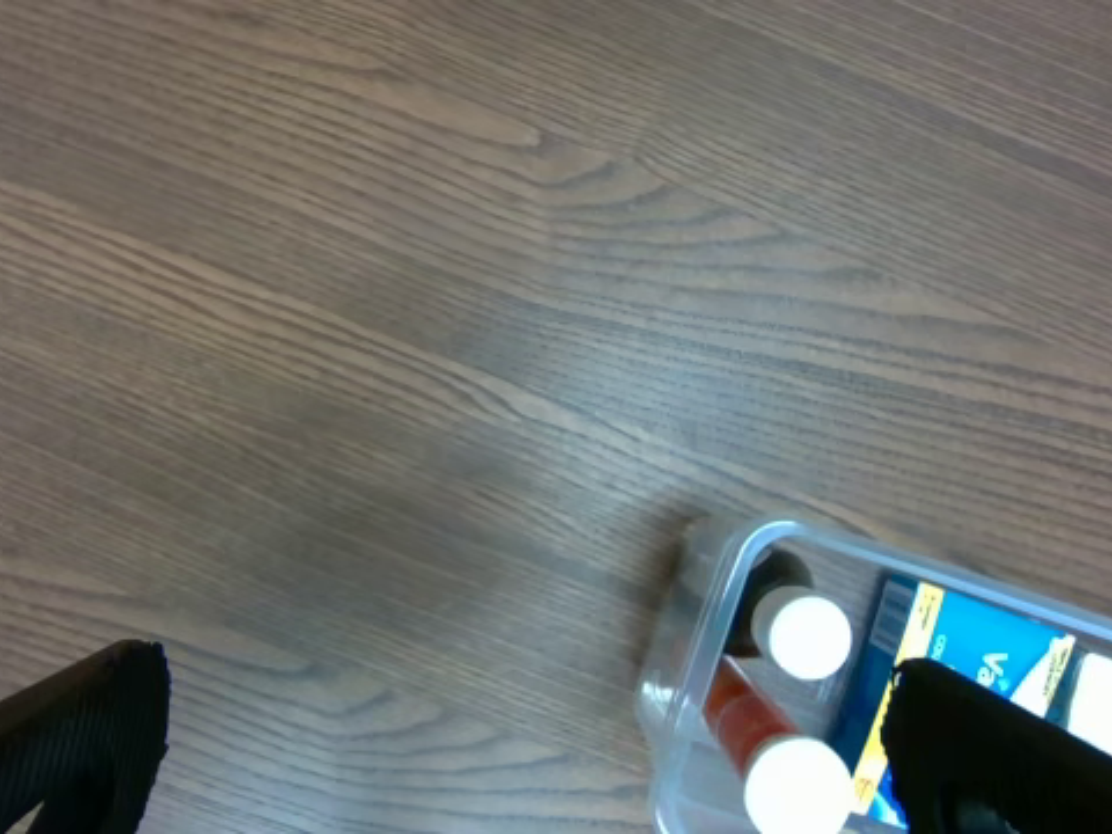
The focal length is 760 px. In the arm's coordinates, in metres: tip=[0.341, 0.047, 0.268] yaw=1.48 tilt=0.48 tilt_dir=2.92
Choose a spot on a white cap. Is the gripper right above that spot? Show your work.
White cap: at (802, 626)
Where the gripper would land: (482, 497)
Gap right in the picture: about 0.110 m
Gap up in the picture: about -0.034 m
Picture right, in the arm's axes = (cos(yaw), sin(yaw)) = (cos(1.48), sin(1.48)) = (0.091, 0.996)
Picture up, in the arm's axes = (-sin(yaw), cos(yaw)) = (-0.996, 0.091)
Move = gap right * picture right + gap up * picture up = 0.110 * (0.091, 0.996) + (-0.034) * (-0.996, 0.091) = (0.044, 0.106) m
Target = tip + move = (0.341, 0.047) + (0.044, 0.106) = (0.385, 0.153) m
Distance to move = sqrt(0.044^2 + 0.106^2) = 0.115 m
Lined up (within 0.02 m)? 0.115 >= 0.02, so no
